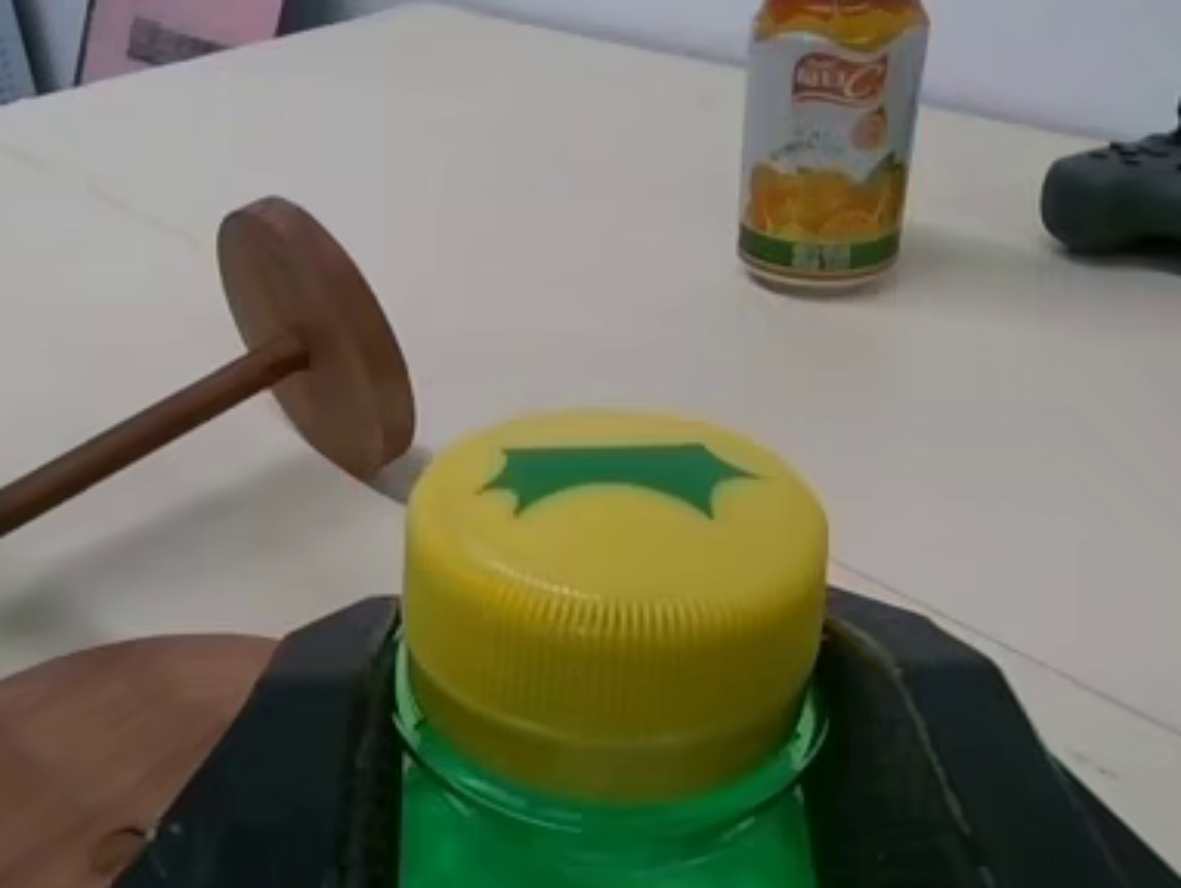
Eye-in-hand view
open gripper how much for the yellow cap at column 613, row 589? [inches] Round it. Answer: 1 in
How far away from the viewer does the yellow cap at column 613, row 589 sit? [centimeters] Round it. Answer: 7 cm
